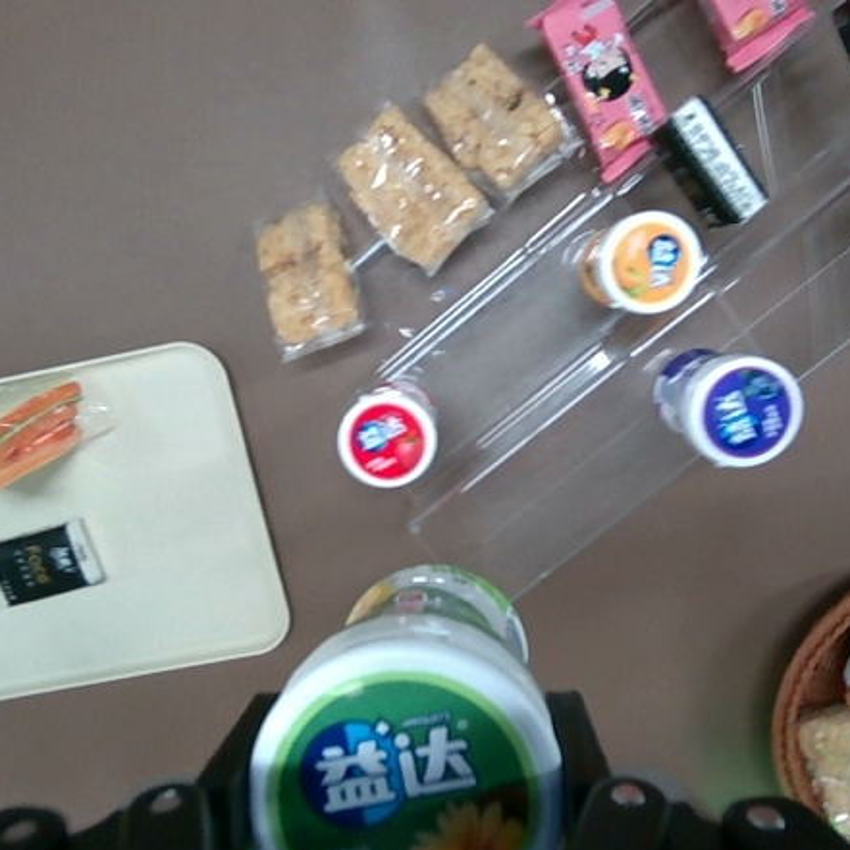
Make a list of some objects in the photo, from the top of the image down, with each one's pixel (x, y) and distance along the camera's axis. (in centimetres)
pink snack package: [613, 95]; 48.3 cm
wrapped oat snack: [500, 130]; 50.6 cm
wrapped oat snack: [405, 187]; 52.6 cm
orange lid gum bottle: [648, 263]; 40.5 cm
wrapped oat snack: [313, 301]; 52.5 cm

